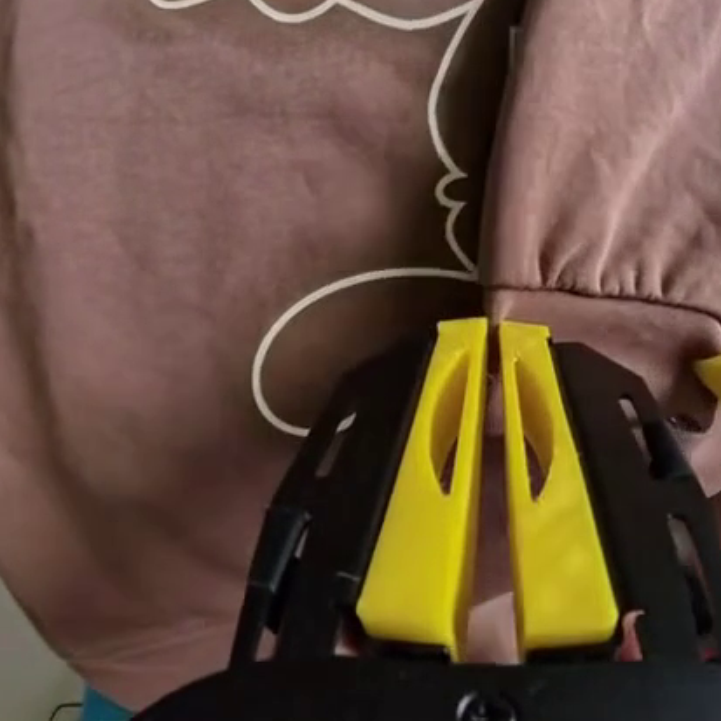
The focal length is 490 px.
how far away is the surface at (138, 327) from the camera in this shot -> The depth is 0.134 m.
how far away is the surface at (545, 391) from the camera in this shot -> The depth is 0.090 m.
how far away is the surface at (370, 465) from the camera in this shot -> The depth is 0.084 m.
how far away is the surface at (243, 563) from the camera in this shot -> The depth is 0.156 m.
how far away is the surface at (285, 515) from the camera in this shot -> The depth is 0.079 m.
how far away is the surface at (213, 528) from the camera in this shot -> The depth is 0.152 m.
